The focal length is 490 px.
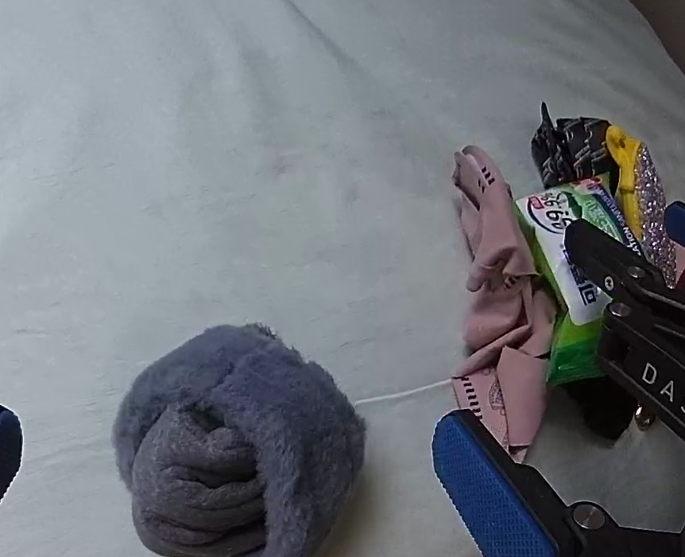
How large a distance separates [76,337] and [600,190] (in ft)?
0.826

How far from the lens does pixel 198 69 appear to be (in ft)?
0.731

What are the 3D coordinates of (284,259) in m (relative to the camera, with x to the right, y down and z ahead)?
(-0.024, -0.008, 0.205)

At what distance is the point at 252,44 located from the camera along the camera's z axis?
23.7 cm

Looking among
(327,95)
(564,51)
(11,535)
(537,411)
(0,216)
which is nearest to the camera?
(11,535)

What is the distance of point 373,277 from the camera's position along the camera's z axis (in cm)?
21.5

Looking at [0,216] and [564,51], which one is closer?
[0,216]

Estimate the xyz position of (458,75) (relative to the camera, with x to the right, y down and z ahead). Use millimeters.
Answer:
(75, -119, 272)

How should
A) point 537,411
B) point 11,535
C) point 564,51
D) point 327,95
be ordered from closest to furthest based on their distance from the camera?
point 11,535
point 537,411
point 327,95
point 564,51

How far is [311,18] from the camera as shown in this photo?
0.836 feet

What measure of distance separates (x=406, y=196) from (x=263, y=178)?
2.71 inches

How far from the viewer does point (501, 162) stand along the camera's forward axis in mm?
259

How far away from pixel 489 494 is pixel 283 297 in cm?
12.7

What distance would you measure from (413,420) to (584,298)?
3.52 inches

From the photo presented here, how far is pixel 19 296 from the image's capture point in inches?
6.55

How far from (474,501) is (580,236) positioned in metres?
0.127

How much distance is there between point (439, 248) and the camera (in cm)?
23.0

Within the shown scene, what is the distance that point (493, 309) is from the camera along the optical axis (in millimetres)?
211

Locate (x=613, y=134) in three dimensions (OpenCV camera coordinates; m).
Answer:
(0.154, -0.077, 0.234)

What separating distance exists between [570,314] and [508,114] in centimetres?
13.8

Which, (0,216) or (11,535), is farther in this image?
(0,216)

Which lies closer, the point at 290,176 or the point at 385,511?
the point at 385,511

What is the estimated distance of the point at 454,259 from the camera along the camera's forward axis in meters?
0.230
